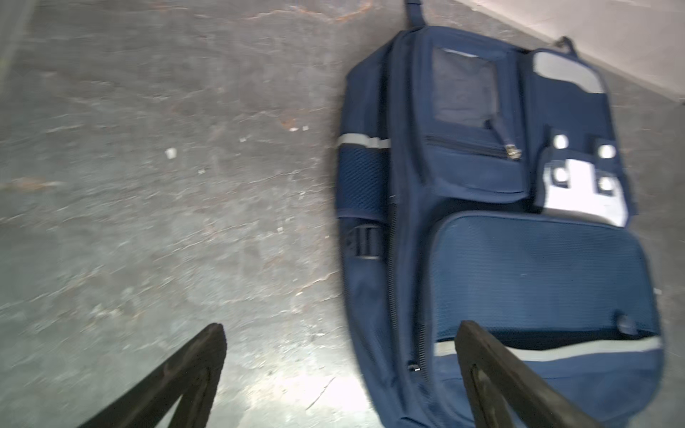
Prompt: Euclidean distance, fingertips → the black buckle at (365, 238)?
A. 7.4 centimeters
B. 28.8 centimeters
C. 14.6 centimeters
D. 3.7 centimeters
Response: C

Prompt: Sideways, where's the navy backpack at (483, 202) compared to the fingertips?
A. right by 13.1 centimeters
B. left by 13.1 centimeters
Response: A

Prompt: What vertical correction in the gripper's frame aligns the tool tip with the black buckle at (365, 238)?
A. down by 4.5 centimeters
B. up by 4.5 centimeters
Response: A

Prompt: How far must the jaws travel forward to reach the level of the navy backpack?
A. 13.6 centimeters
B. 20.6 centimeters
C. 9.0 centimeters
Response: A

